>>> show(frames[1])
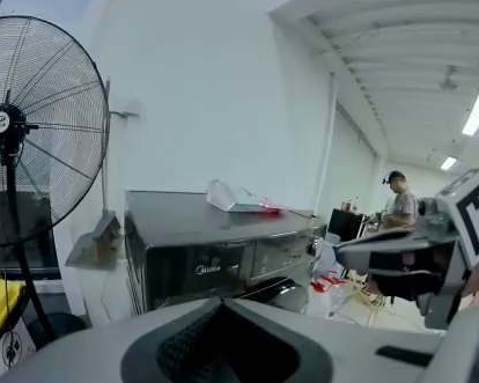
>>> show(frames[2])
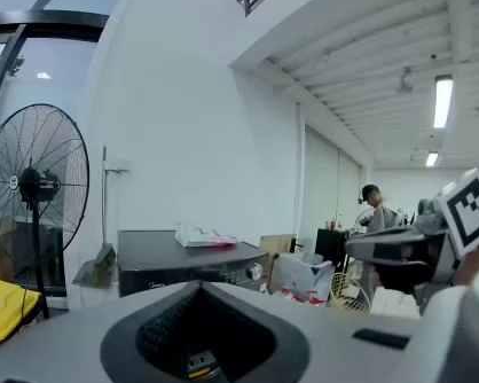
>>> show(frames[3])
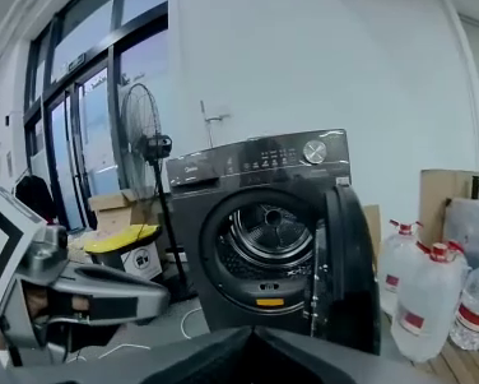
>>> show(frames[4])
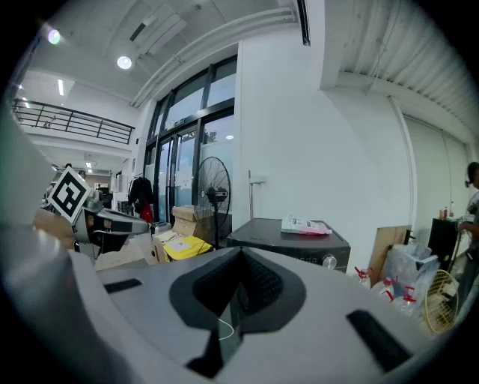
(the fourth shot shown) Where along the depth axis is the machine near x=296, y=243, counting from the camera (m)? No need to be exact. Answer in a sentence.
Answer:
The machine near x=296, y=243 appears at a camera distance of 0.46 metres.
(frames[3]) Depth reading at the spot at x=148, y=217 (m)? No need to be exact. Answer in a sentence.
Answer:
Looking through the camera, the spot at x=148, y=217 is about 1.66 metres away.
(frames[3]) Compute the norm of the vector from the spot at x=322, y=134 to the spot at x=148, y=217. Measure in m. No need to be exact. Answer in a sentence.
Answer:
In the real scene, the spot at x=322, y=134 and the spot at x=148, y=217 are separated by 1.59 metres, point to point.
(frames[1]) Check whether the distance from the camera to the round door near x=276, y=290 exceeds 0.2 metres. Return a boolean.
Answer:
true
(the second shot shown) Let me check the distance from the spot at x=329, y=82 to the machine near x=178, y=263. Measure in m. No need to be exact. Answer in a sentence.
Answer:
As the crow flies, the spot at x=329, y=82 to the machine near x=178, y=263 is 2.72 metres.
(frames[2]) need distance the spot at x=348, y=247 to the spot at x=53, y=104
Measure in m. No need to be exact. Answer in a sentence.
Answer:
The Euclidean distance from the spot at x=348, y=247 to the spot at x=53, y=104 measures 1.89 metres.
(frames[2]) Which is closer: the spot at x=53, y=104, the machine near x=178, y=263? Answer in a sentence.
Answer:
Comparing the spot at x=53, y=104 with the machine near x=178, y=263, the nearer to the camera is the machine near x=178, y=263.
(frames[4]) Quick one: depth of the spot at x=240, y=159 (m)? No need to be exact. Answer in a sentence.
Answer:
From the lens, the spot at x=240, y=159 is about 1.39 metres away.
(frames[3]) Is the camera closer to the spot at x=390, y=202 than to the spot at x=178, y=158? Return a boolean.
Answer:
false
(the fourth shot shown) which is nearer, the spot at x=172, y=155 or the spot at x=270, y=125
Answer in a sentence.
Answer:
Between the spot at x=270, y=125 and the spot at x=172, y=155, the nearer to the camera turns out to be the spot at x=270, y=125.
